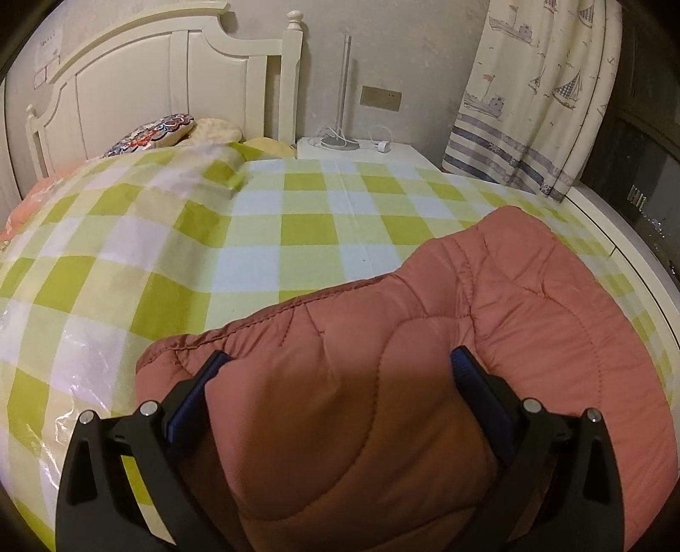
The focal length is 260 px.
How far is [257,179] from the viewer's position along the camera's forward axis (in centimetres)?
34.2

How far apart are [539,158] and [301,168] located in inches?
29.03

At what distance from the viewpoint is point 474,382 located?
0.085 metres

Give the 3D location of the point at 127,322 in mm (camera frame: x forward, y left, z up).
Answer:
(137, 147, -29)

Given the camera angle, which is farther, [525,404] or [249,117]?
[249,117]

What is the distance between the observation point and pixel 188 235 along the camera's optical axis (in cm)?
22.2

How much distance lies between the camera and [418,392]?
9.4cm

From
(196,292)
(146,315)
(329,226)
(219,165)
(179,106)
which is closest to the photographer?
(146,315)

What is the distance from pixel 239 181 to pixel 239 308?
0.215 meters

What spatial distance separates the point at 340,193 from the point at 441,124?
102.9 centimetres

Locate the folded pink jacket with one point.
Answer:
(489, 319)

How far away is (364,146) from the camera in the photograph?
0.951m

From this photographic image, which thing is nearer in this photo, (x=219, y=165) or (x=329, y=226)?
(x=329, y=226)

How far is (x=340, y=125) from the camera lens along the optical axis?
0.972 m

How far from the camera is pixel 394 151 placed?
0.956 meters

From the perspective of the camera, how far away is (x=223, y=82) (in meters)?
0.717

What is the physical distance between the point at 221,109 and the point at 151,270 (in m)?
0.969

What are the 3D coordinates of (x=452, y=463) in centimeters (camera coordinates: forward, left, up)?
(7.2, -4.2, -6.7)

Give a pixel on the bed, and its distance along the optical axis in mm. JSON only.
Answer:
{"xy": [298, 229], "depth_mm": 271}
